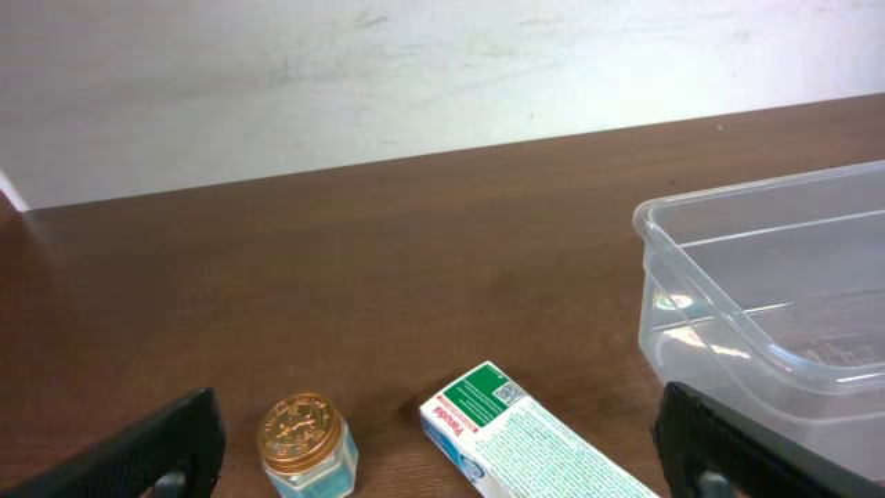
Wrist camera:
> Along the direction of approach, how far does the small gold-lidded jar at (306, 441) lie ahead of the tips (cm)?
About 7.8 centimeters, forward only.
> To get the tool pointing straight at the small gold-lidded jar at (306, 441), which way do I go and by how much (cm)?
6.4 centimeters to the left and 10.1 centimeters down in the gripper's own frame.
